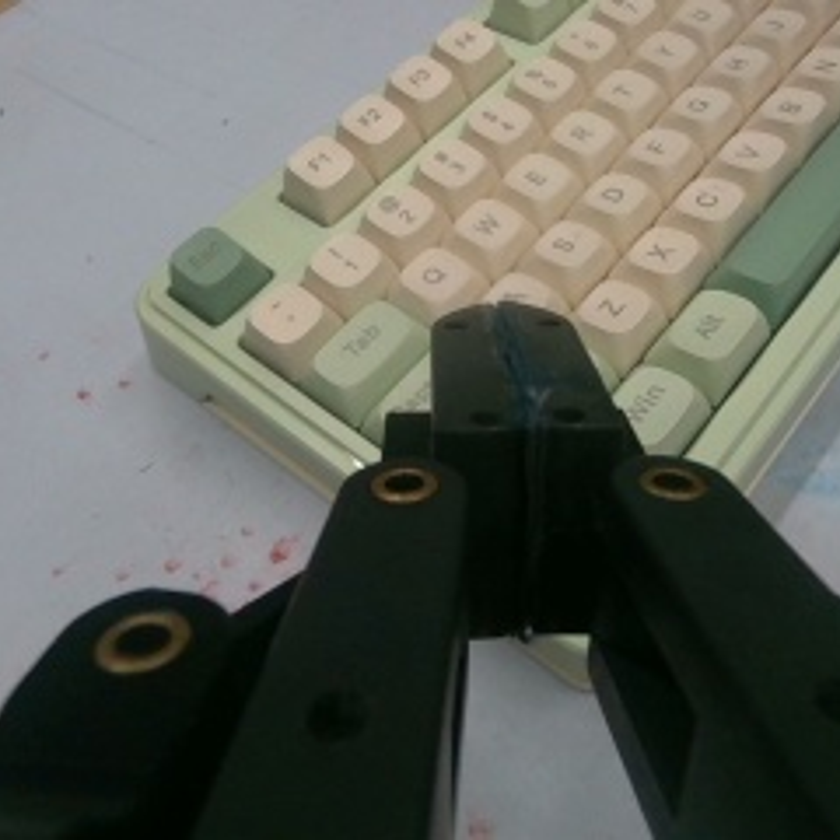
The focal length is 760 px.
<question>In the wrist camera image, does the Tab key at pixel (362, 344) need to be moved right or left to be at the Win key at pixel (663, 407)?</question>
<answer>right</answer>
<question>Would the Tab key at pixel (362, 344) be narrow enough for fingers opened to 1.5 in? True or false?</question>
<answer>true</answer>
